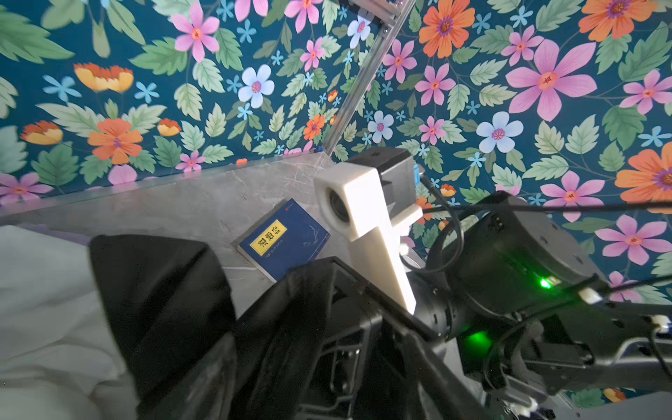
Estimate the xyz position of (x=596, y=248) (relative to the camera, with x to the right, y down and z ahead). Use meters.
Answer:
(0.583, 0.072, 0.498)

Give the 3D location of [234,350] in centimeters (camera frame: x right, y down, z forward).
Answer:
(-3.4, 5.0, 9.1)

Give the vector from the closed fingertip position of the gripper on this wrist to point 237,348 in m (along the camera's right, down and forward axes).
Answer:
(-0.037, 0.005, 0.009)

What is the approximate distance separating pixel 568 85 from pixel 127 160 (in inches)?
33.32

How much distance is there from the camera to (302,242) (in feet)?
1.700

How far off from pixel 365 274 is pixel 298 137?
0.625 metres

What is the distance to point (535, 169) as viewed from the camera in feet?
1.725

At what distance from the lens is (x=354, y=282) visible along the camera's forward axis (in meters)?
0.150

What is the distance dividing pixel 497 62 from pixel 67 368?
826 millimetres

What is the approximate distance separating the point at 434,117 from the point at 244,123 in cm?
48.9

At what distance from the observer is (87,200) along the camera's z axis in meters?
0.384

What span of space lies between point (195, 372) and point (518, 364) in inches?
8.77

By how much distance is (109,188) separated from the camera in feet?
1.398

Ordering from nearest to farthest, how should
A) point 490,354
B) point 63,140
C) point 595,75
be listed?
point 490,354 < point 63,140 < point 595,75

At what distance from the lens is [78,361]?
0.231 m

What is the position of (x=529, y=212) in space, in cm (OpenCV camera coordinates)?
(13.6, 0.0, 15.4)

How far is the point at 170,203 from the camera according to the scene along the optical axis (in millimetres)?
447

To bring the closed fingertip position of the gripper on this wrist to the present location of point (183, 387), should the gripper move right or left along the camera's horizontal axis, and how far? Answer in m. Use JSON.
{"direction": "left", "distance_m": 0.039}

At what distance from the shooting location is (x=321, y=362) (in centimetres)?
13.2

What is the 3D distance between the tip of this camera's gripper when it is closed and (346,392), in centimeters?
5.6

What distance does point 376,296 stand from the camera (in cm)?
14.1

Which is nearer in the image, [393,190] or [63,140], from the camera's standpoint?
[393,190]

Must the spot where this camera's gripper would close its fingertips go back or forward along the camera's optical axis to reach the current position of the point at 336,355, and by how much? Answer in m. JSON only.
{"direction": "forward", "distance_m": 0.032}

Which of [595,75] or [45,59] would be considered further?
[595,75]

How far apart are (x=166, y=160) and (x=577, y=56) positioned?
816mm

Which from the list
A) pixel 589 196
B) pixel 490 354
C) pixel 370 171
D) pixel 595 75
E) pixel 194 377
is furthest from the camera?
pixel 589 196
